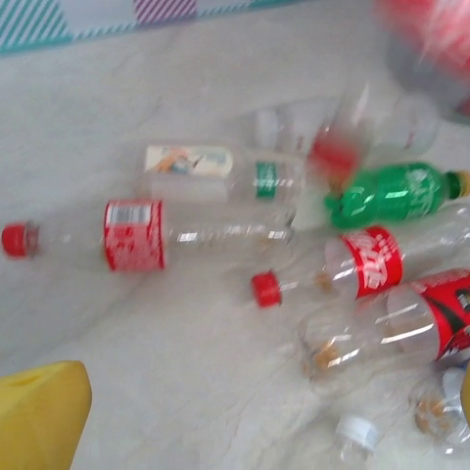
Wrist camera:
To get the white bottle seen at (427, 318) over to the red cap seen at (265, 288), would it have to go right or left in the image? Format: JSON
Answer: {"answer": "left"}
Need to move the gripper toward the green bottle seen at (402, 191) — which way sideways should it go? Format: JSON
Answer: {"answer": "right"}
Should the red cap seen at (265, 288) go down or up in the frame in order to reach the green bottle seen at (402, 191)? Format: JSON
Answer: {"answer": "up"}
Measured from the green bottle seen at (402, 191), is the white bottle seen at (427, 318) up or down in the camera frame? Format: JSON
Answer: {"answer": "down"}
